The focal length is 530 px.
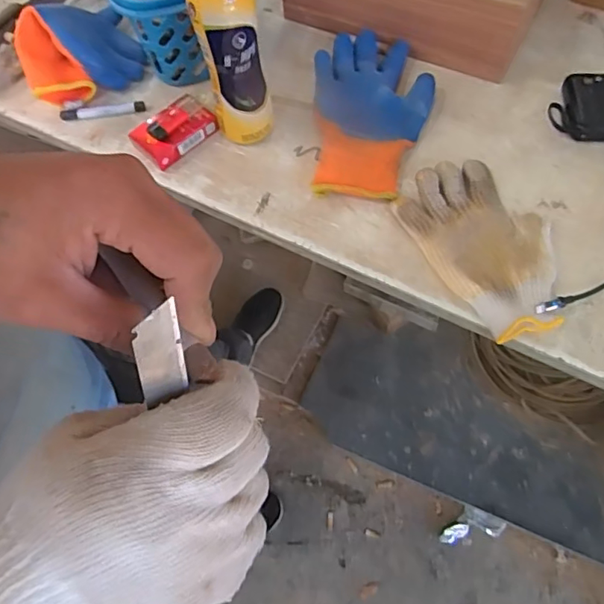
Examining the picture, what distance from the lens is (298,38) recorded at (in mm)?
704

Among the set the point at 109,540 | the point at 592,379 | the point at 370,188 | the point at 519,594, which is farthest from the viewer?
the point at 519,594

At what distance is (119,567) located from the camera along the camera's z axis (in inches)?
7.89

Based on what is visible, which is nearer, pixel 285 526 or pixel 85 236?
pixel 85 236

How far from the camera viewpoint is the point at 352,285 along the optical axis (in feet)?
3.972

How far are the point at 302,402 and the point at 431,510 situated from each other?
37.8cm

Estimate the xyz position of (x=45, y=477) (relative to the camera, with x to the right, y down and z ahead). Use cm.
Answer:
(-9.8, 6.7, 20.1)

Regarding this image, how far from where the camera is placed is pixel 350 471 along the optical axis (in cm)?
122.6

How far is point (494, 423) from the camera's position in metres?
1.229

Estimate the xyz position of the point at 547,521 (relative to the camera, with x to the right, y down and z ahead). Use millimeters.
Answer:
(528, 472, 1134)

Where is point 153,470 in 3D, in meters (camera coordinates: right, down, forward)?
(-0.055, 0.063, 0.196)

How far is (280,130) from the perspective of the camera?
0.615 meters

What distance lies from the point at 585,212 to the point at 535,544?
2.863 ft

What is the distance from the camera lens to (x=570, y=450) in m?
1.184

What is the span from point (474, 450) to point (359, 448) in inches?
10.22

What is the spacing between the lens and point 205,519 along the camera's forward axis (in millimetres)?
210

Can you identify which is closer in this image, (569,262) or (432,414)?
(569,262)

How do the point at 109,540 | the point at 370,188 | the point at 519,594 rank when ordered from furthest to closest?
the point at 519,594
the point at 370,188
the point at 109,540

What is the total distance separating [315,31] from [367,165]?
0.821 feet

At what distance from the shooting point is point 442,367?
1285 mm

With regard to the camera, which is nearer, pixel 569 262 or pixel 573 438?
pixel 569 262

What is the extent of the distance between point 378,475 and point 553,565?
0.404 m

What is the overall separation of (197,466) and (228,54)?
43.3 centimetres
